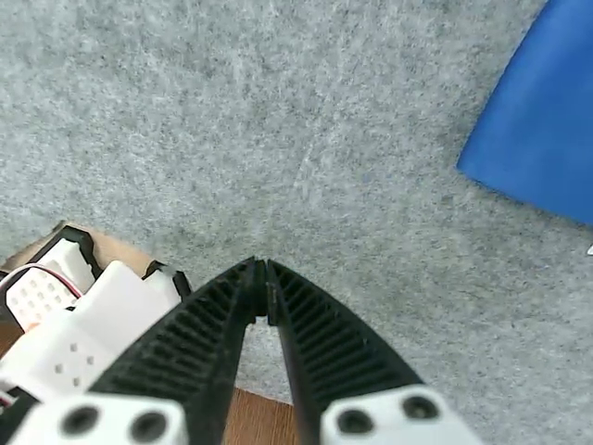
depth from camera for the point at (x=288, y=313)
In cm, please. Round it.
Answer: 11
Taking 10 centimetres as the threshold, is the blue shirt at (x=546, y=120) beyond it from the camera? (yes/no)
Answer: Yes
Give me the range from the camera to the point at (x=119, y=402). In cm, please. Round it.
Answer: 7
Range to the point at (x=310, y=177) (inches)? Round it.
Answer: 8
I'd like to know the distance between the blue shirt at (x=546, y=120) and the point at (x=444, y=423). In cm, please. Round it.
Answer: 15
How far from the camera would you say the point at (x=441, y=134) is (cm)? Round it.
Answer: 19
